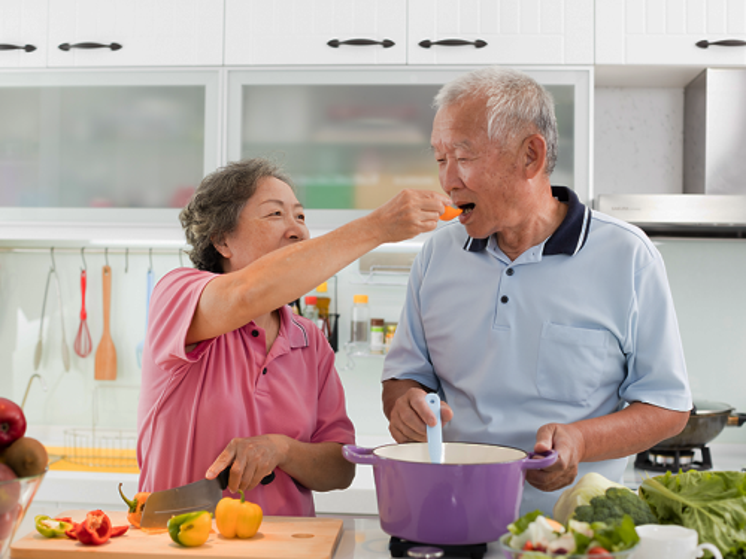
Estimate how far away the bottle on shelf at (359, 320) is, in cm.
270.5
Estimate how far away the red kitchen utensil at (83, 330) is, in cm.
284.4
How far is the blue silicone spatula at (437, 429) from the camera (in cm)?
100.2
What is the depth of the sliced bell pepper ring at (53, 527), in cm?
95.6
